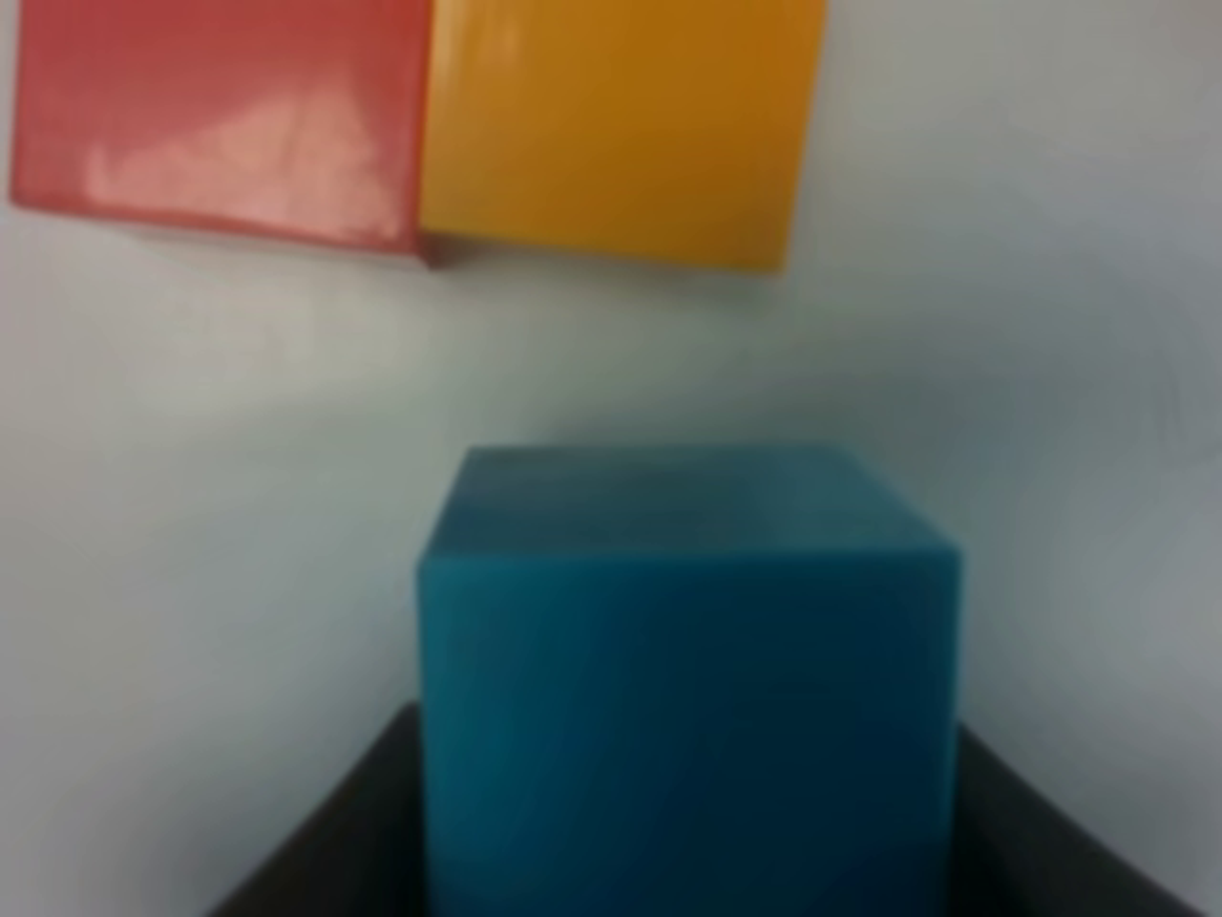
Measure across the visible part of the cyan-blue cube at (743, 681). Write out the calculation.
Physical span ≈ 4.2 cm
Edges: (422, 681), (955, 681)
Span in the image = 955 - 422 = 533 px
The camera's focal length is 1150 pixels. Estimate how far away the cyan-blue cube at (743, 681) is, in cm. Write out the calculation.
Distance from the camera = focal length · physical span / span in the image = 1150 · 4.2 / 533 = 9.1 cm
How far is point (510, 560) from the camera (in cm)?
8.6
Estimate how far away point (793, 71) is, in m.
0.12
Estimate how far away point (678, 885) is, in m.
0.09
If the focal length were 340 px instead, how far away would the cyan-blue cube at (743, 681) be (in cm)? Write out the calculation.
Distance from the camera = focal length · physical span / span in the image = 340 · 4.2 / 533 = 2.7 cm
